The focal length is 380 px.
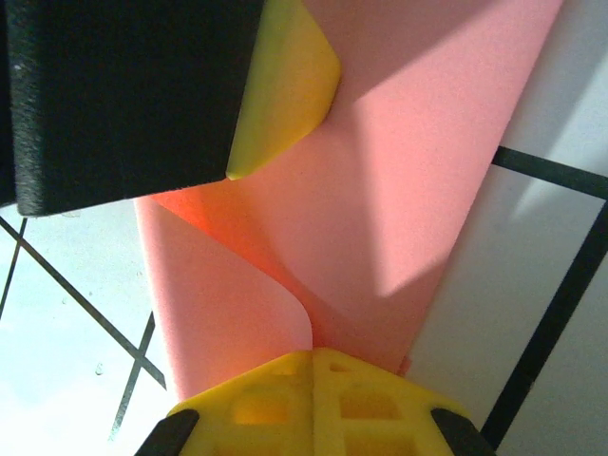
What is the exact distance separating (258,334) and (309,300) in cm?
1.7

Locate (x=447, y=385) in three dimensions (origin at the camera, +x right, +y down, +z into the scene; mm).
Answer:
(31, 33, 81)

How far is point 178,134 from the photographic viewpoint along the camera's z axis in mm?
64

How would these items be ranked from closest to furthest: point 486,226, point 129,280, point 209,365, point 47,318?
point 486,226 < point 209,365 < point 129,280 < point 47,318

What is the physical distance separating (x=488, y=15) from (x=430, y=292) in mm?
61

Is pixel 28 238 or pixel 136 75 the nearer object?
pixel 136 75

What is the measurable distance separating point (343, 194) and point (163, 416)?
9.5 centimetres

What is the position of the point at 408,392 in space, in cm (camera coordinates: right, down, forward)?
(1.9, 2.9, 6.8)

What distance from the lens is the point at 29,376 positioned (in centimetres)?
16.8

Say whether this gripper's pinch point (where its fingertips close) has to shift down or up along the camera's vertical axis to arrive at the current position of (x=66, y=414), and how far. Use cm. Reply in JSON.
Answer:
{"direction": "down", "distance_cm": 4.1}

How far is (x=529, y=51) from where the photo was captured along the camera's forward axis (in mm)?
75

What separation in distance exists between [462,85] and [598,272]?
0.05m

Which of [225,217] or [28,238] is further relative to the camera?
[28,238]

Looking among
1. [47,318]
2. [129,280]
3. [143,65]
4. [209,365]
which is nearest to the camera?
[143,65]

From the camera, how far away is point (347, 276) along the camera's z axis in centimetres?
9.3

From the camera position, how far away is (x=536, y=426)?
0.07 metres

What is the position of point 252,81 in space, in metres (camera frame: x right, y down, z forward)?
(-0.009, -0.026, 0.065)

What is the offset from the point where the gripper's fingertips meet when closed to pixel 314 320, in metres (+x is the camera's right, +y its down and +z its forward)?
(0.001, -0.011, 0.005)

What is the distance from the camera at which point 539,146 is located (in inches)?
2.91

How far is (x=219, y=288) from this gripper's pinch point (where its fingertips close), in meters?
0.04

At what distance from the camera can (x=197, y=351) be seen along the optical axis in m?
0.11

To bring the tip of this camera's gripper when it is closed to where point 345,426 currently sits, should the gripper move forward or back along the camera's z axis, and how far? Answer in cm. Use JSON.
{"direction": "back", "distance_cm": 3.4}

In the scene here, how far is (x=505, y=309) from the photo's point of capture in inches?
2.98

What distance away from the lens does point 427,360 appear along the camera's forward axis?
83 mm

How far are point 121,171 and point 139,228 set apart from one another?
0.239 ft

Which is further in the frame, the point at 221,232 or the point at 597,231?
the point at 221,232
